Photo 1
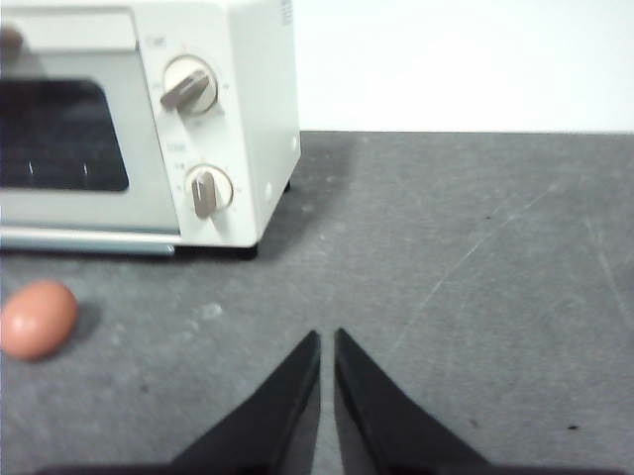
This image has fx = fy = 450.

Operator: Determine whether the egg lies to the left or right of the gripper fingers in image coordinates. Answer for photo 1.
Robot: left
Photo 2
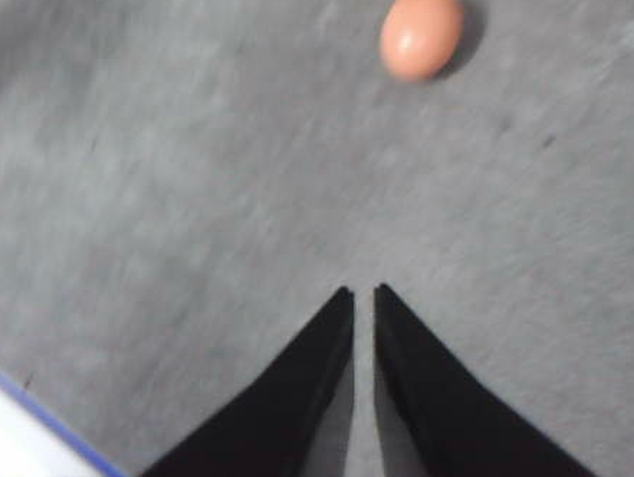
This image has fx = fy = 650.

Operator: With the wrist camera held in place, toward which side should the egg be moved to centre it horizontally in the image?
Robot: left
